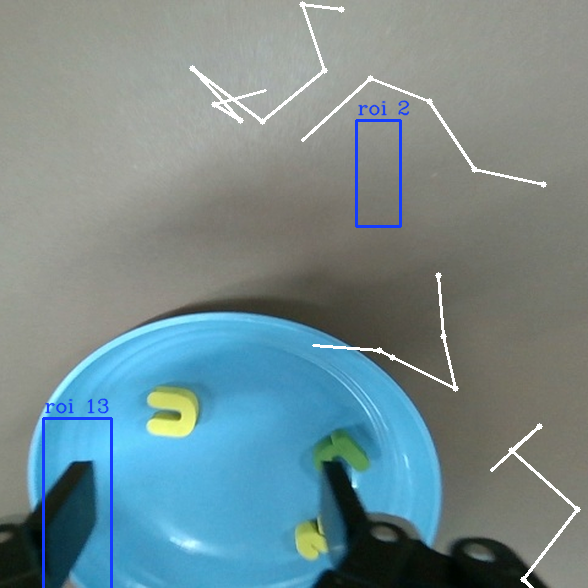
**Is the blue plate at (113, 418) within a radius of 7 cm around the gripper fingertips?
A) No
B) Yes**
A

